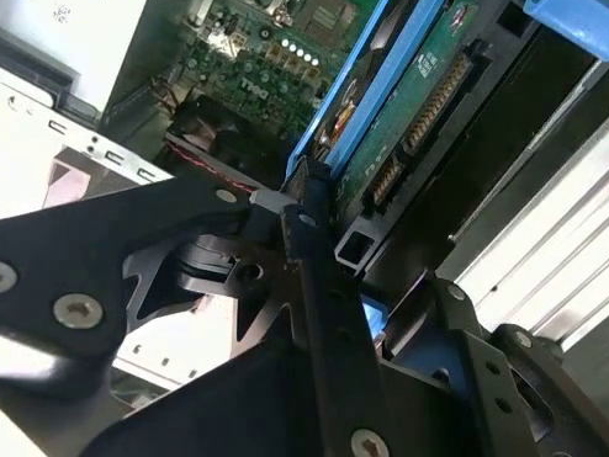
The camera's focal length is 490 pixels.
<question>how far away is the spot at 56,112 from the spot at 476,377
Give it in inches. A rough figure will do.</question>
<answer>My estimate is 12 in.</answer>
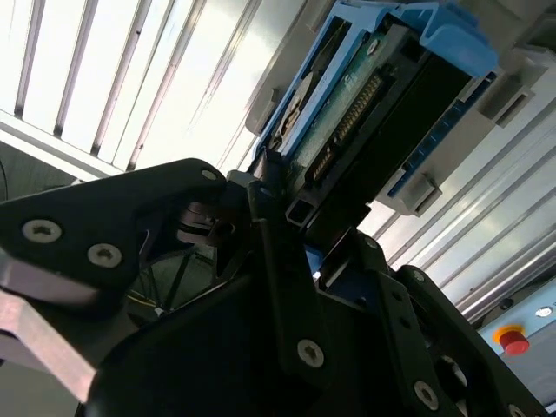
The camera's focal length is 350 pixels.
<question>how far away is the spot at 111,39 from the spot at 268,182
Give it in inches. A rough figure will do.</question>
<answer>My estimate is 11 in.</answer>
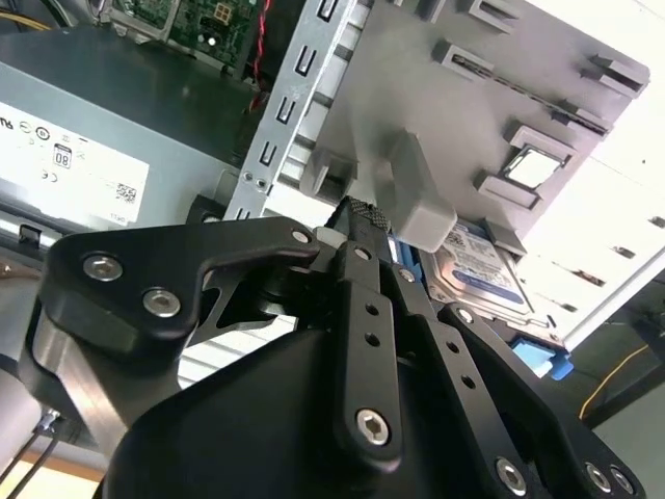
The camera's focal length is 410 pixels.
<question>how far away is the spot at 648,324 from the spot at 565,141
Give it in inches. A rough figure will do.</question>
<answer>My estimate is 58 in.</answer>
